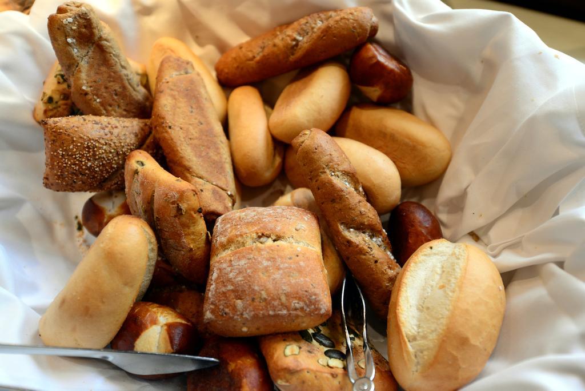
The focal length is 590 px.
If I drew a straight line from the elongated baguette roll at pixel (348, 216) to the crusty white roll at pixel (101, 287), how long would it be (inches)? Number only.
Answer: 6.8
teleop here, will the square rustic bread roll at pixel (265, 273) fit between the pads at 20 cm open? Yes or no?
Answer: Yes
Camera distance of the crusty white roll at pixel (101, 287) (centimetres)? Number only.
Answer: 37.6
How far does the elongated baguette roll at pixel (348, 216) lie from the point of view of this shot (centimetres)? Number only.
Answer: 42.1
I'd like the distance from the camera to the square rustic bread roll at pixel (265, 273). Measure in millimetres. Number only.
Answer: 382
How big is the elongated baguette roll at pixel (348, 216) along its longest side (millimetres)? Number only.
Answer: 142
